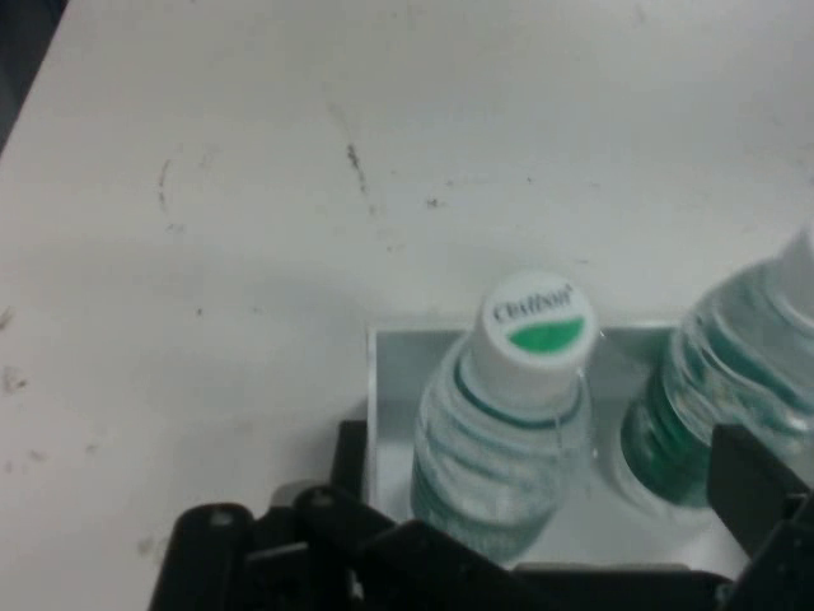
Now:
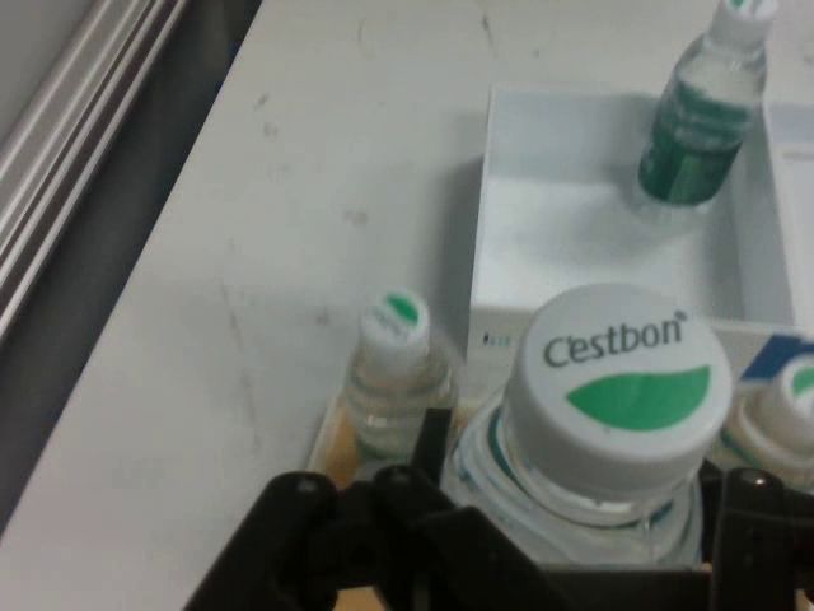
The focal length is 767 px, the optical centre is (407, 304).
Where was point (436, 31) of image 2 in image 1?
[290, 185]
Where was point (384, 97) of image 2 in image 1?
[215, 309]
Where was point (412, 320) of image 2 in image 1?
out of view
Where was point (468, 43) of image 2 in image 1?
[340, 204]
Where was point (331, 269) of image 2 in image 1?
out of view
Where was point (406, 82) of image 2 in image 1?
[248, 278]
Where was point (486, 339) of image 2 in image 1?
out of view
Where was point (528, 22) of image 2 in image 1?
[425, 161]
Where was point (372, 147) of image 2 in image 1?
[198, 406]
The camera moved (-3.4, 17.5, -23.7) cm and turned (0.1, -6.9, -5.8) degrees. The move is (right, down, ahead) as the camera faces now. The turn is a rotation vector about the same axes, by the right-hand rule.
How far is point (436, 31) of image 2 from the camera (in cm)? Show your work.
In image 1: (290, 185)
Lens distortion: small
Without the rotation = (290, 185) rotated by (-0.1, 6.9, 5.8) degrees = (395, 181)
Shift in y = 181 − 31 = 150 px
Pixels from centre = 181 − 304 = -123 px
Depth = (focal length × move down − pixels from centre × move ahead) ÷ shift = (767 × 17.5 − (-123) × (-23.7)) ÷ 150 = (13422.5 − 2915.1) ÷ 150 = 10507.4 ÷ 150 = 70.0 cm
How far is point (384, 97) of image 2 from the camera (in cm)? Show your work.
In image 1: (215, 309)
Lens distortion: small
Without the rotation = (215, 309) rotated by (-0.1, 6.9, 5.8) degrees = (311, 296)
Shift in y = 296 − 97 = 199 px
Pixels from centre = 296 − 304 = -8 px
Depth = (focal length × move down − pixels from centre × move ahead) ÷ shift = (767 × 17.5 − (-8) × (-23.7)) ÷ 199 = (13422.5 − 189.6) ÷ 199 = 13232.9 ÷ 199 = 66.5 cm
